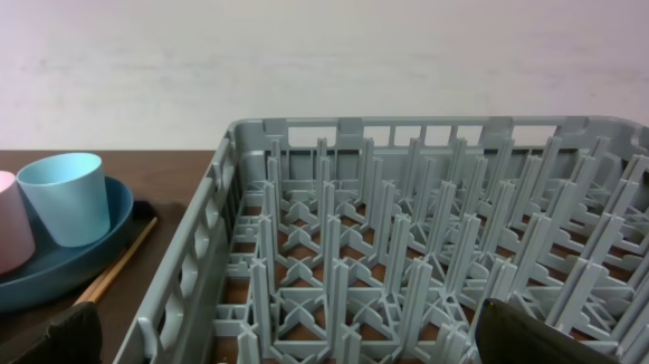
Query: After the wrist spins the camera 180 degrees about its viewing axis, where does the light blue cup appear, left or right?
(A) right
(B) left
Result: (A) right
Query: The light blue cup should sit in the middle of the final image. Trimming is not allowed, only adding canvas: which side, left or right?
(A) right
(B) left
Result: (B) left
